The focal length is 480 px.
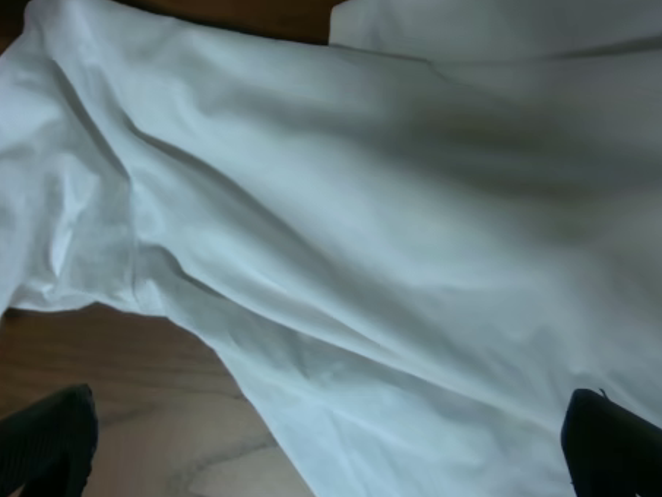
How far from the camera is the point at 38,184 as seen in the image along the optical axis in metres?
0.278

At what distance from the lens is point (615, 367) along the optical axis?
0.255 m

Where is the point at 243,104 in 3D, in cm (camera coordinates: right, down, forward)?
(-5.1, -8.3, 27.4)

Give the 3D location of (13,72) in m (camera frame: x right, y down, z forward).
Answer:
(-0.190, -0.106, 0.281)

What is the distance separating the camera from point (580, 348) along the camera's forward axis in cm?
25.6

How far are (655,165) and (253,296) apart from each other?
235mm

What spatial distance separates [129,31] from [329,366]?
0.230m

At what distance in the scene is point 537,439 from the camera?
25.4cm

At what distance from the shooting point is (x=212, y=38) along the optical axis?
0.277 meters

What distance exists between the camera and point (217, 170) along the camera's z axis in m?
0.278

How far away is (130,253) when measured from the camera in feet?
0.926

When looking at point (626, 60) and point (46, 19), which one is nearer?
point (626, 60)

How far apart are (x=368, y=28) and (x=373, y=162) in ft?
0.265

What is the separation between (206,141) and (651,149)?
9.74 inches

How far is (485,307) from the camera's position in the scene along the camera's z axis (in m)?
0.262

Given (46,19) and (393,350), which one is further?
(46,19)

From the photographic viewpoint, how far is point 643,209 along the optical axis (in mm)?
257

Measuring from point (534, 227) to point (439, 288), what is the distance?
2.38 inches

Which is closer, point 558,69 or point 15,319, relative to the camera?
point 558,69

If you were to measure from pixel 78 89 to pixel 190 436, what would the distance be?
0.218 metres

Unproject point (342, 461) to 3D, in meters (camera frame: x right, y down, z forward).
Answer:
(0.006, 0.118, 0.262)
